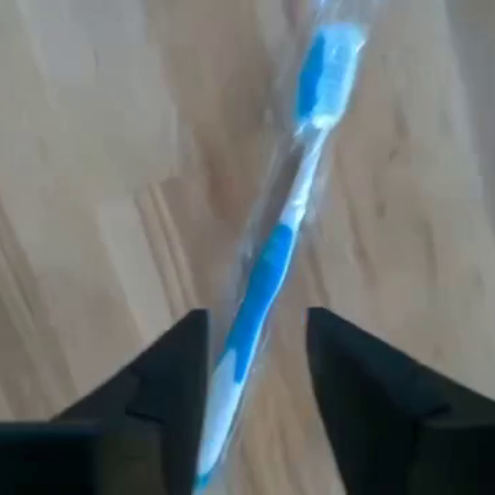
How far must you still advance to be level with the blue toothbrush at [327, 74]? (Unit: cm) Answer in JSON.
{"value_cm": 5.1}

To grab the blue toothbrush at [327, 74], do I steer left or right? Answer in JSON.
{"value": "right"}

